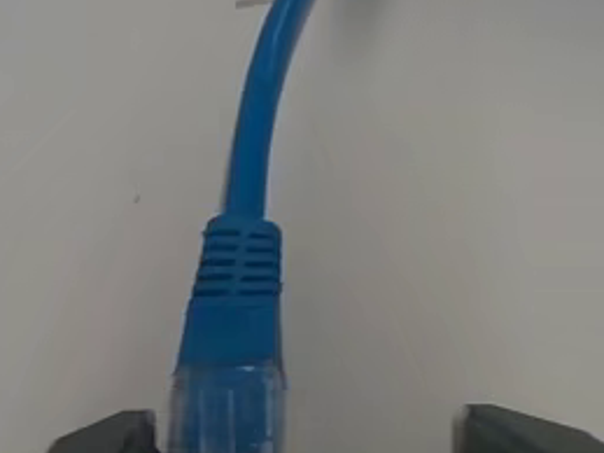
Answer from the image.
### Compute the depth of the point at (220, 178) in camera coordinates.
12.4 cm

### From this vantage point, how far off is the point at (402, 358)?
10.7 cm

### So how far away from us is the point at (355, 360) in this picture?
10.7 cm

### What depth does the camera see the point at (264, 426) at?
9.5 cm

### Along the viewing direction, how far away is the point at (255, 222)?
10.6 cm

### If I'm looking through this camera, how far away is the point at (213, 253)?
10.4 cm

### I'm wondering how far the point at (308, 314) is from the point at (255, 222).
1.3 cm

